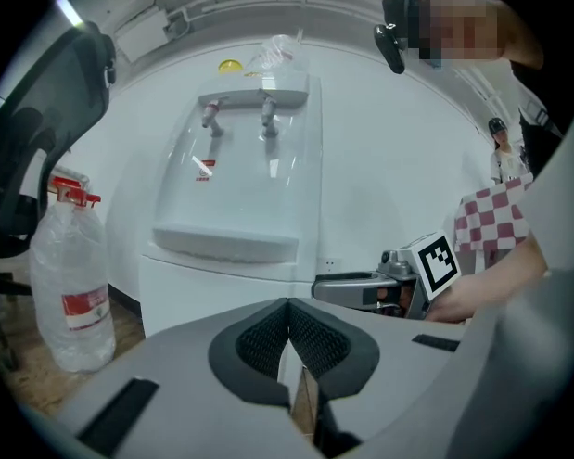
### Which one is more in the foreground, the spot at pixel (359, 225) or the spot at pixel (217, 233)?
The spot at pixel (217, 233).

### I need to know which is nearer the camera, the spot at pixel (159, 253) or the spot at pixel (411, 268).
The spot at pixel (411, 268).

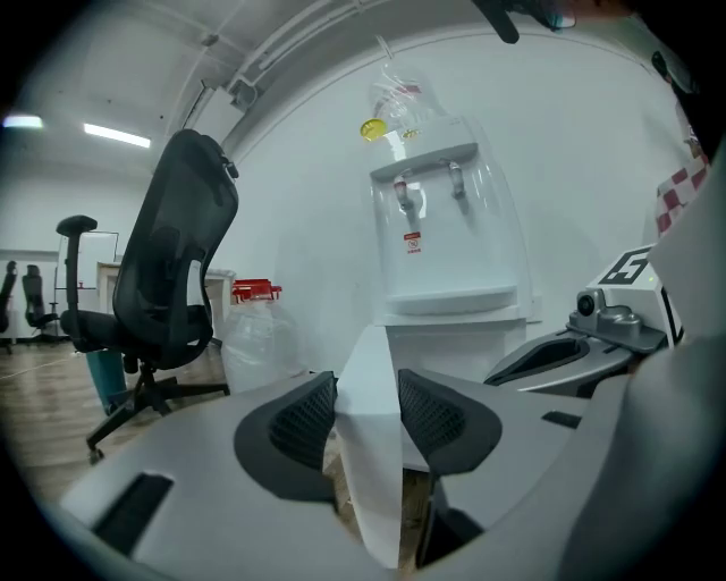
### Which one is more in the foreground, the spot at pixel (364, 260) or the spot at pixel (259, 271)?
The spot at pixel (364, 260).

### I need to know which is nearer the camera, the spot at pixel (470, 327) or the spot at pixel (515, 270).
The spot at pixel (515, 270).

